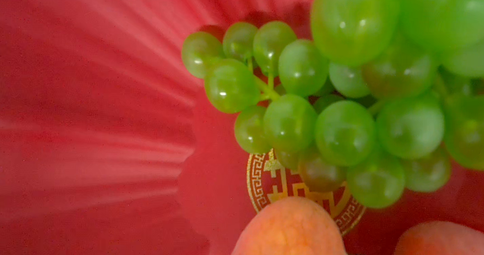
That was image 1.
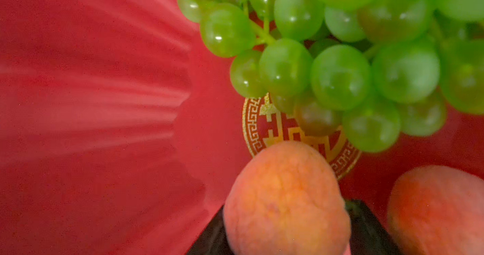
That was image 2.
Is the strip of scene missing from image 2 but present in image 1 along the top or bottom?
Top

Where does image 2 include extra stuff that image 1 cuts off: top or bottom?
Bottom

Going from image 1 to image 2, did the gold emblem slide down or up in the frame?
Up

